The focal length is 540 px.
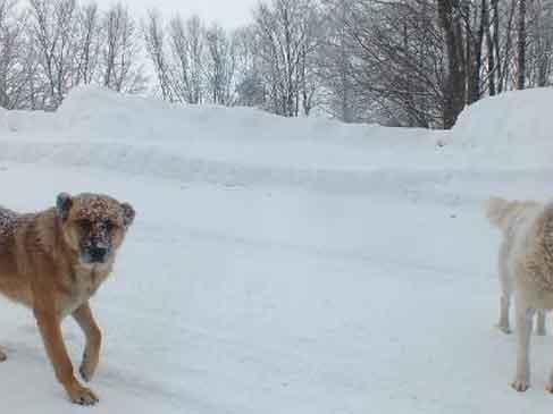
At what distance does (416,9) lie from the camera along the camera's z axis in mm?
20777

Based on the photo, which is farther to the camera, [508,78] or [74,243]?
[508,78]

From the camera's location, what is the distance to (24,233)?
3.79 meters

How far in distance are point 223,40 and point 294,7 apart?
10.3 metres

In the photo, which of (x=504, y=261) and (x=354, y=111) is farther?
(x=354, y=111)

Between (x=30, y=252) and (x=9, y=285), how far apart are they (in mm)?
392

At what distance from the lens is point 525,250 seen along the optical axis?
14.6 ft

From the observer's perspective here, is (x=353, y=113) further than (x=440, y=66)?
Yes

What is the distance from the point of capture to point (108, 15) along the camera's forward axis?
48502 mm

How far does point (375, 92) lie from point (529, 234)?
62.3 feet

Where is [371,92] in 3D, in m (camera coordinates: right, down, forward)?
(4.06, -4.87, 22.91)

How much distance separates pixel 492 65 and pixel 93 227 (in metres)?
22.1

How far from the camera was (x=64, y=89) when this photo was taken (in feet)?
152

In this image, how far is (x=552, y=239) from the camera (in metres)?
4.29

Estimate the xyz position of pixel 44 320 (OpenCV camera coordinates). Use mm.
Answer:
(-1502, 737, 3585)

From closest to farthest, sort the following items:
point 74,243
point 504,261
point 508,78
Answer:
1. point 74,243
2. point 504,261
3. point 508,78

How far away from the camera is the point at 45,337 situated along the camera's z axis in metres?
3.59

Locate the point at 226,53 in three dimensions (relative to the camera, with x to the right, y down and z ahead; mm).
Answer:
(-4606, -14216, 50522)

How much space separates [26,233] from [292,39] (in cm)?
4154

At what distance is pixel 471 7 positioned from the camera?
20.7 meters

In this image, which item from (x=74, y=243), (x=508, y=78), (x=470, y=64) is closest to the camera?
(x=74, y=243)

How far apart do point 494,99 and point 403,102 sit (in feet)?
27.0

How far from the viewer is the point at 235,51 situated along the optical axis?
5027 centimetres
